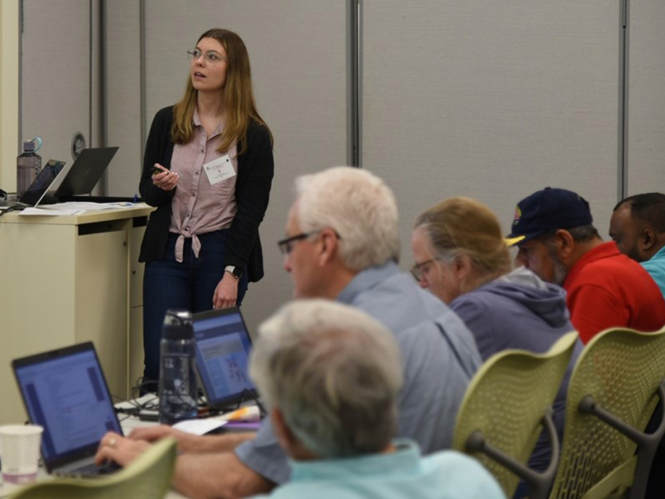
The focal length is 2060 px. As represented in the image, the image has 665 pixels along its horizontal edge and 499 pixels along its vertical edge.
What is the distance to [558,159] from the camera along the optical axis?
11399mm

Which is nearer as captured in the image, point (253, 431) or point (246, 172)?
point (253, 431)

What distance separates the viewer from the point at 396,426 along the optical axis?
8.60 ft

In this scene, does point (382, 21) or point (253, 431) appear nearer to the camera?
point (253, 431)

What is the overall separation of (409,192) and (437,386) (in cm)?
788

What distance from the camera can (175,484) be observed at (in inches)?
162

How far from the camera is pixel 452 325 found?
4178mm

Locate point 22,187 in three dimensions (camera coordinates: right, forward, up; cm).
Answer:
(-131, 870, 26)

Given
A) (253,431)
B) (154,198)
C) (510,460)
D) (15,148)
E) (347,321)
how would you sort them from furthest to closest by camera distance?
1. (15,148)
2. (154,198)
3. (253,431)
4. (510,460)
5. (347,321)

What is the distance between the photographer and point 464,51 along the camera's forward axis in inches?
450

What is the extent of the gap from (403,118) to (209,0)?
1.36 m

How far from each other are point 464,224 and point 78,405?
137 cm

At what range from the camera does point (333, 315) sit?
261cm

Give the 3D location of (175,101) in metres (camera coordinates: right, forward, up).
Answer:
(-0.92, 12.03, 0.86)

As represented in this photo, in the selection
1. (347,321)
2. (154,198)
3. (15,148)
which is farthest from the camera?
(15,148)

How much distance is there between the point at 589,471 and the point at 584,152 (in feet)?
20.8

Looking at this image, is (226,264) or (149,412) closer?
(149,412)

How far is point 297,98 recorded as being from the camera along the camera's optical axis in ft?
38.7

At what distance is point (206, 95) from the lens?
8675 millimetres

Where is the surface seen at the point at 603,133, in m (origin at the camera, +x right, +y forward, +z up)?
(1.49, 11.32, 0.64)

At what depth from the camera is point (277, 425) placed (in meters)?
2.61

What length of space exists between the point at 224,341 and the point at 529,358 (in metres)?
1.84

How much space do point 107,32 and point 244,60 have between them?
3605 mm
